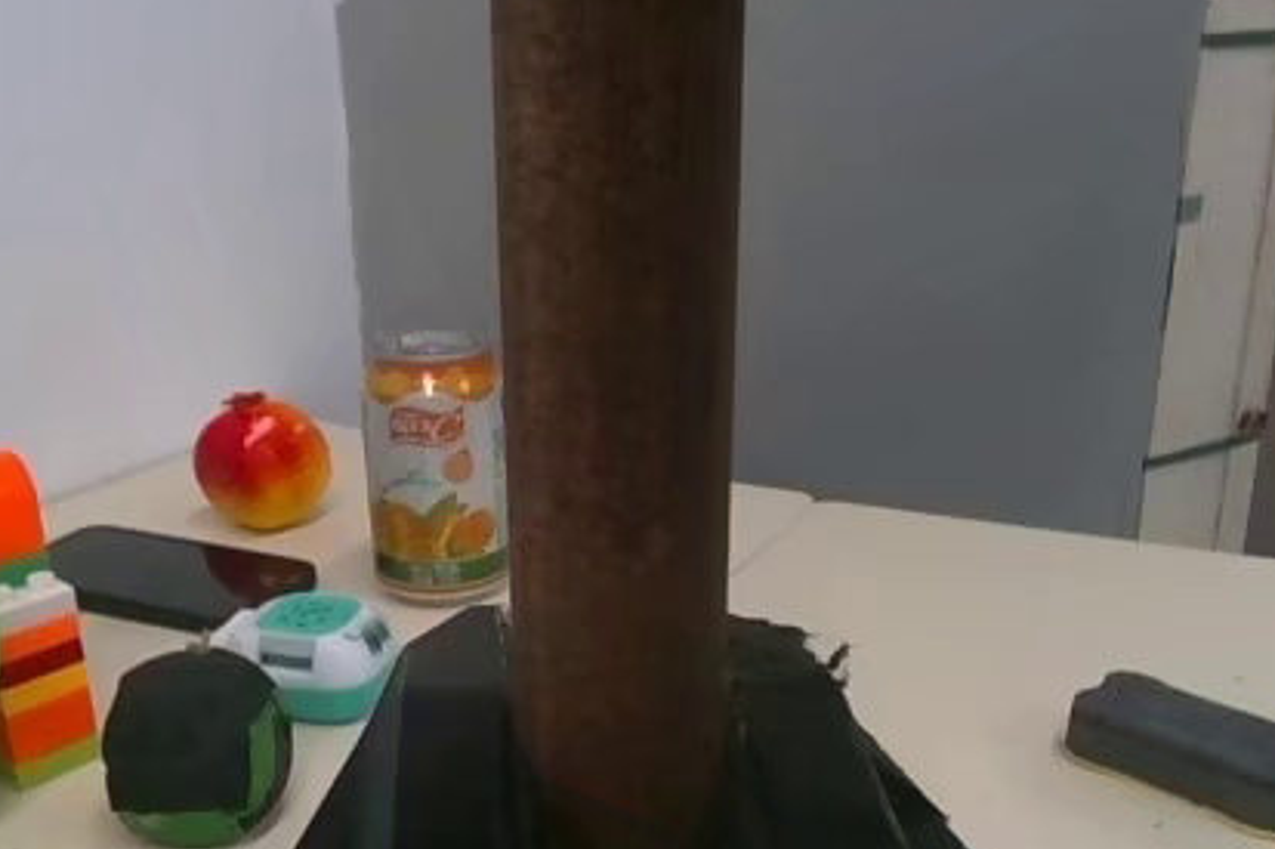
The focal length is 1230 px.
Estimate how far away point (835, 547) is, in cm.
59.0
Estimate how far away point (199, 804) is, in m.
0.36
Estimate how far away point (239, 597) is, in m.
0.54
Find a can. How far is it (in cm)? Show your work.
Location: (436, 480)
Endpoints: (427, 330), (443, 598)
Apparent size = sqrt((443 - 427)**2 + (598 - 330)**2) = 268 px
True size ~ 11.8 cm
Depth = focal length * true size / apparent size = 1230 * 11.8 / 268 = 54.2 cm
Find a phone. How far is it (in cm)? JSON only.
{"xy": [149, 588], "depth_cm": 55.7}
